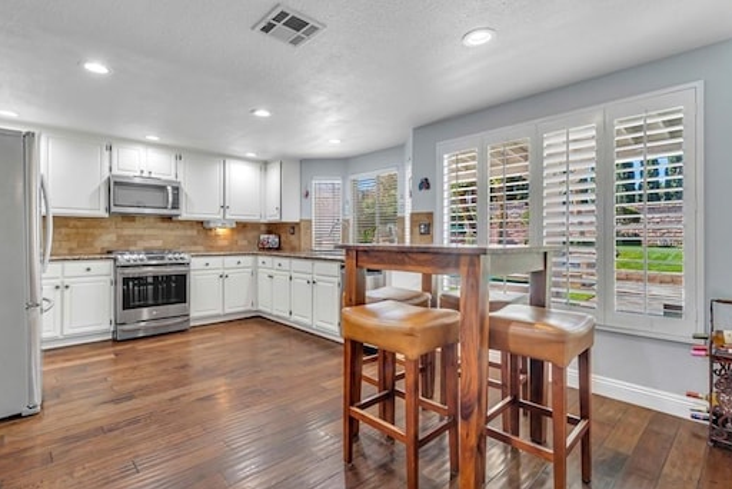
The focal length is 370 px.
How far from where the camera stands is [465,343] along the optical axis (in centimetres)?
165

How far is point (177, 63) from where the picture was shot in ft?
7.85

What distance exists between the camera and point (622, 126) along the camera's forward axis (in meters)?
2.67

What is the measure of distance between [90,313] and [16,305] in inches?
71.0

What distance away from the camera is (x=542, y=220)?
300cm

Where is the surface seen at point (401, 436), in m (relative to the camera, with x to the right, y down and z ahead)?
(0.14, 0.84, 1.67)

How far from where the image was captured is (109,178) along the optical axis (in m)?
4.04

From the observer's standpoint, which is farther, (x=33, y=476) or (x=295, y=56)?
(x=295, y=56)

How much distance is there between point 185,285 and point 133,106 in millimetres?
2109

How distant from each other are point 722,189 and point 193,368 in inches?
155

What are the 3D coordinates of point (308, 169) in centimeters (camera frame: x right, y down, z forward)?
(-88, -112, 549)

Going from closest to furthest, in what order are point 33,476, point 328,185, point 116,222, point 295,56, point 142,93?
point 33,476 < point 295,56 < point 142,93 < point 116,222 < point 328,185

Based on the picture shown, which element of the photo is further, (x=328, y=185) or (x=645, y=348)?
(x=328, y=185)

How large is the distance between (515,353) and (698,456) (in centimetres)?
129

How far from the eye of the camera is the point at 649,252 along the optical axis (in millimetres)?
2582

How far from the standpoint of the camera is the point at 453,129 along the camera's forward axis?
363 centimetres

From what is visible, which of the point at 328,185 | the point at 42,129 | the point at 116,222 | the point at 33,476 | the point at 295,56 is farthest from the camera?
the point at 328,185

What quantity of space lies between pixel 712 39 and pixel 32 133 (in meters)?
4.20

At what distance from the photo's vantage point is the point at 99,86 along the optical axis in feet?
8.86

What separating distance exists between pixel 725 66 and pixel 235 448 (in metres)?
3.57

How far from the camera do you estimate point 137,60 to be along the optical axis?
2321 mm

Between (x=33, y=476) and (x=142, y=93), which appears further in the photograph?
(x=142, y=93)

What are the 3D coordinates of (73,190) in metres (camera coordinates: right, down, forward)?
(-3.20, -0.59, 3.85)
